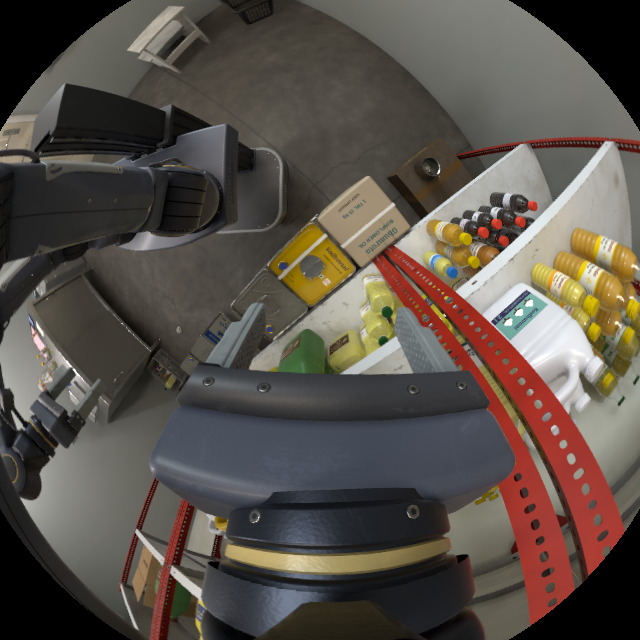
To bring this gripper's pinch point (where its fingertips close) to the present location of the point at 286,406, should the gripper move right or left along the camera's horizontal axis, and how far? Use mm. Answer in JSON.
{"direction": "left", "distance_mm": 18}

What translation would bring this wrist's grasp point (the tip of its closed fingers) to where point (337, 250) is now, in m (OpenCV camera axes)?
(0.052, -0.239, 0.587)

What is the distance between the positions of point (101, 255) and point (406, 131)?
2759 mm

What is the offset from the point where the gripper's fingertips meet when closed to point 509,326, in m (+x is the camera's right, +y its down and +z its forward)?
(0.300, 0.013, 0.109)

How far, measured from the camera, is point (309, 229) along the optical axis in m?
0.716

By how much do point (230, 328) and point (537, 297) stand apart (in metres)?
0.442

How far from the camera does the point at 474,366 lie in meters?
0.239

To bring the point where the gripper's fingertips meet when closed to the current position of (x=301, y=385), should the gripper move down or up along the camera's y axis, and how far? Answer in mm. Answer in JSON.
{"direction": "down", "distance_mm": 24}

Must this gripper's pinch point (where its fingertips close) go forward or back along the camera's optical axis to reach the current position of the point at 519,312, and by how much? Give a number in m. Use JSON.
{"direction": "forward", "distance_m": 0.105}

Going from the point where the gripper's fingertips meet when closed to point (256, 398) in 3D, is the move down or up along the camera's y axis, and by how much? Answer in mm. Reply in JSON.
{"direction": "down", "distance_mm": 27}

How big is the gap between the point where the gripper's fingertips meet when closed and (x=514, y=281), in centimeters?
39.4

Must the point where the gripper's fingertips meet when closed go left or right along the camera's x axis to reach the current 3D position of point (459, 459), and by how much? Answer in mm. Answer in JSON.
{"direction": "right", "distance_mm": 29}

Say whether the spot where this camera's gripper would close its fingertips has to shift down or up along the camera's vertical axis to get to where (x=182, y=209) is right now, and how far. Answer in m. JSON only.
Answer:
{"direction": "up", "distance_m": 0.167}

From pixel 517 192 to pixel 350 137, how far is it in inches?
38.67

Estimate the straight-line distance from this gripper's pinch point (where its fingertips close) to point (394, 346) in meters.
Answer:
0.269

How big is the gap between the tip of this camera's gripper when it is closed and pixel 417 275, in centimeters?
40.7

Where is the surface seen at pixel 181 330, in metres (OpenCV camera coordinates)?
(-1.241, 0.094, 1.742)

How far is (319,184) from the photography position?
1.199 m

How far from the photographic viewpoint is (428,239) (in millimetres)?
708

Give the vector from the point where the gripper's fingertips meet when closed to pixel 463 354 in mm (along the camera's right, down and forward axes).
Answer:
(191, 50, 101)
